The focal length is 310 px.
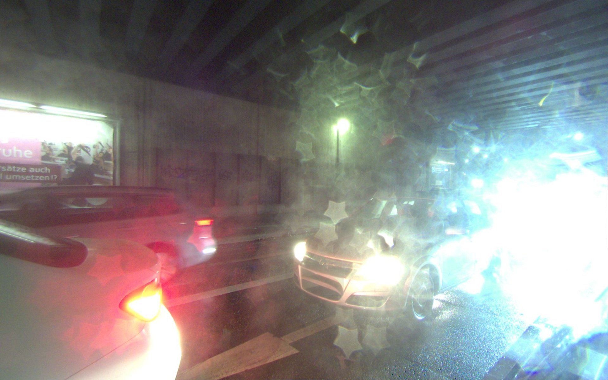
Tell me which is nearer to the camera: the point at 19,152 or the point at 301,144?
the point at 19,152

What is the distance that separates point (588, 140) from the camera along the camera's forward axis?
6072cm

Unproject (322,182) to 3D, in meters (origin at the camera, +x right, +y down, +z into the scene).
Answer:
(1.16, -0.17, 15.95)

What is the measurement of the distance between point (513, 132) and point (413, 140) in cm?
673

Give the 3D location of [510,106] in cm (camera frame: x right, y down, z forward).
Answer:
(1007, -366, 1505)

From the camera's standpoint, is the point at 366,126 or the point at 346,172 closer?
the point at 346,172

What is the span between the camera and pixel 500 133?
22280 millimetres

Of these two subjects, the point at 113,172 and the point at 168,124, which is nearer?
the point at 113,172

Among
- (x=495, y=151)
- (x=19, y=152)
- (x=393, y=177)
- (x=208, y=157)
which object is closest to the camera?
(x=19, y=152)

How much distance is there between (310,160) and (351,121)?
542 cm

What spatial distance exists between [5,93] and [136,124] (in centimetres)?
308

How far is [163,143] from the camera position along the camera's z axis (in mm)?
10690

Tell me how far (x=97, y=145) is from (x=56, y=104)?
1.39m

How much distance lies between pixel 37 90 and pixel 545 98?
18640mm

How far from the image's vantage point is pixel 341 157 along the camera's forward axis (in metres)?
16.9

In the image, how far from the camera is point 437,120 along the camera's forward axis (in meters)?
18.4

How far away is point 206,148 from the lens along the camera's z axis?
38.5 ft

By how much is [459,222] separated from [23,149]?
10252 millimetres

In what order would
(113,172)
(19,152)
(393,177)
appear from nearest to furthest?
(19,152) → (113,172) → (393,177)

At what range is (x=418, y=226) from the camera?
4.97 metres

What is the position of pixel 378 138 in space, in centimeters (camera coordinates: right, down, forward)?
(481, -280, 1921)

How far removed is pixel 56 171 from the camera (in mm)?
8671

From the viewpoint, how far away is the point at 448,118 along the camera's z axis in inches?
698
